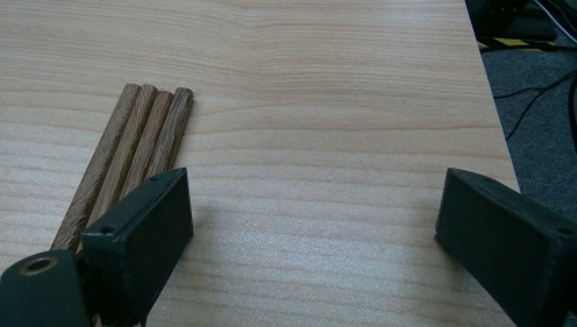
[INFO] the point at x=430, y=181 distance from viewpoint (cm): 10.9
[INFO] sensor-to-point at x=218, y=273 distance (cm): 9.4
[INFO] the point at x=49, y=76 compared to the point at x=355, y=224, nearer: point at x=355, y=224
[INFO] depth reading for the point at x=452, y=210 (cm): 8.1
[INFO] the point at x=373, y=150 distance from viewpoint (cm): 11.5
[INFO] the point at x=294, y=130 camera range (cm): 12.0
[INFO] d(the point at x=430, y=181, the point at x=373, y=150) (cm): 2.4
